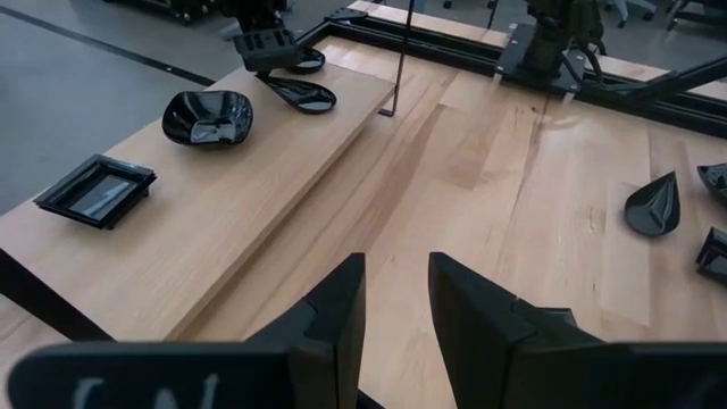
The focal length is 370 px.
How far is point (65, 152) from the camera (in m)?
1.689
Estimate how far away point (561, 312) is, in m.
0.303
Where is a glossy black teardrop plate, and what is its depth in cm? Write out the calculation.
Location: (652, 203)
Endpoints: (645, 186), (668, 232)
Apparent size = sqrt((668 - 645)**2 + (232 - 186)**2) = 51 px
Real size ~ 5.4 cm
Distance from the camera = focal length * real size / apparent size = 370 * 5.4 / 51 = 39.2 cm
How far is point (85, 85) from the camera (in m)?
2.077
